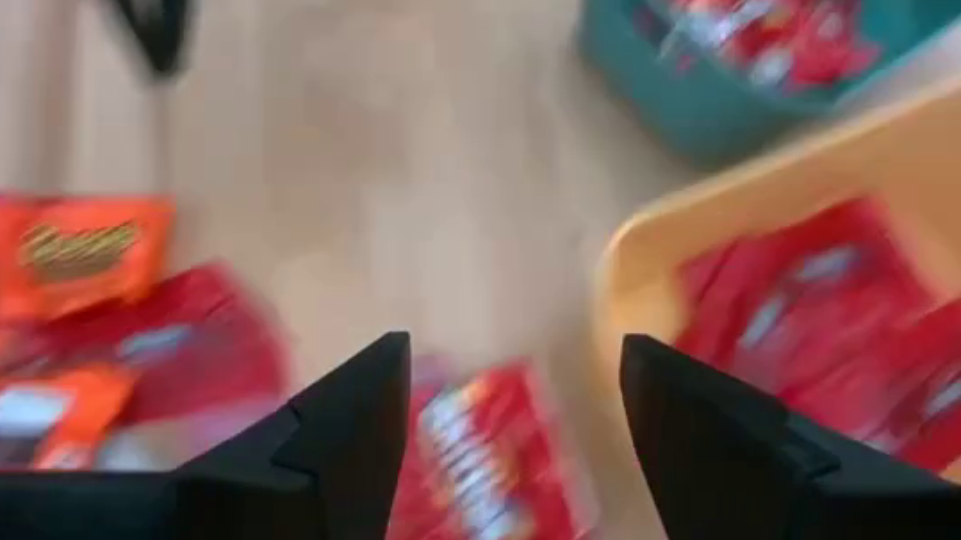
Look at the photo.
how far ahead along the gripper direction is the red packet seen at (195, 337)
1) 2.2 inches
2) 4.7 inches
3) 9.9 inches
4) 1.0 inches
2

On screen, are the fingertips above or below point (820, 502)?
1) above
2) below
1

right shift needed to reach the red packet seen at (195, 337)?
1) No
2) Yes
1

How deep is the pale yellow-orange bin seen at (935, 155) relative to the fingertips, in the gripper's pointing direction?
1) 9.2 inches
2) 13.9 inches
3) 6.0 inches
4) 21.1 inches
3

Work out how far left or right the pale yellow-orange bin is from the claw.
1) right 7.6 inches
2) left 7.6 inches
1

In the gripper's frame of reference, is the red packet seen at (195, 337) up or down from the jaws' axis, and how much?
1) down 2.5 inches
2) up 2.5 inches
1

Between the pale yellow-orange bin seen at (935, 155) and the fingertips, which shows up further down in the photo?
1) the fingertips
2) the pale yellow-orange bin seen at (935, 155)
1

